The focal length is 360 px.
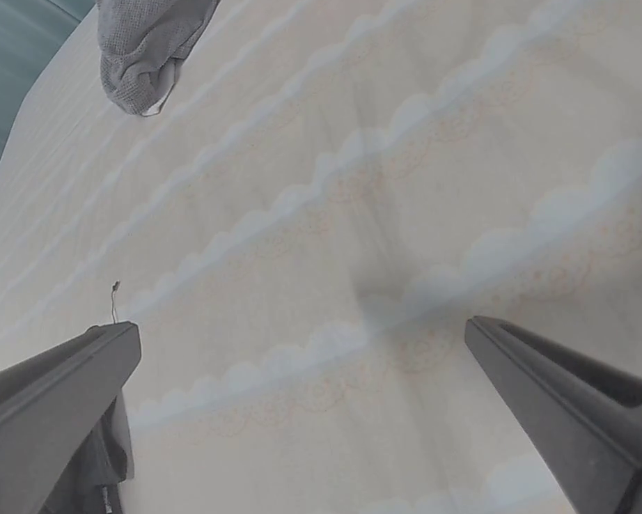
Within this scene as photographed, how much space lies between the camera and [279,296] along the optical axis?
0.183 meters

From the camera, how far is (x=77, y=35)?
849 millimetres

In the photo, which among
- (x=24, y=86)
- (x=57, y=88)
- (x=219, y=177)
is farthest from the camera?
(x=24, y=86)

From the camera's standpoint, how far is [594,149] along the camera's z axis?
114 mm

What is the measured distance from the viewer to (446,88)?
153 millimetres

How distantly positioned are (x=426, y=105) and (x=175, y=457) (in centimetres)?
23.6

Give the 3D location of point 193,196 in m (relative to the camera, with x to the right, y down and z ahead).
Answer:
(-0.089, -0.039, 0.242)

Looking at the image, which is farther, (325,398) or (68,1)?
(68,1)

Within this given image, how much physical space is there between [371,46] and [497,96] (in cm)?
8.4

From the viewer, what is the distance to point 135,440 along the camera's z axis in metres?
0.222

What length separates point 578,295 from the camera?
0.113 metres

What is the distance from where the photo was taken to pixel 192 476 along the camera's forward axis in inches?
7.43

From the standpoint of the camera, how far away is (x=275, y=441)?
16.7 centimetres

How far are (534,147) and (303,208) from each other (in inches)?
4.43

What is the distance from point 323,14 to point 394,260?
7.07 inches

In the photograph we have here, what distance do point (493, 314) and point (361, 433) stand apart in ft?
0.226

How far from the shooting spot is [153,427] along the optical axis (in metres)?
0.215

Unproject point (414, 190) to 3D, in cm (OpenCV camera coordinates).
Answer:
(4.1, -2.8, 15.5)

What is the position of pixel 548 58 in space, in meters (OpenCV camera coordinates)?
(0.102, -0.079, 0.126)

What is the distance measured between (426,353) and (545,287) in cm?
4.9

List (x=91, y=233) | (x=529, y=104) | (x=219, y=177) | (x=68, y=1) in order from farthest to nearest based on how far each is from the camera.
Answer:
(x=68, y=1) > (x=91, y=233) > (x=219, y=177) > (x=529, y=104)

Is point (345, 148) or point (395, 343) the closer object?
point (395, 343)

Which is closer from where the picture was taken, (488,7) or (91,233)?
(488,7)
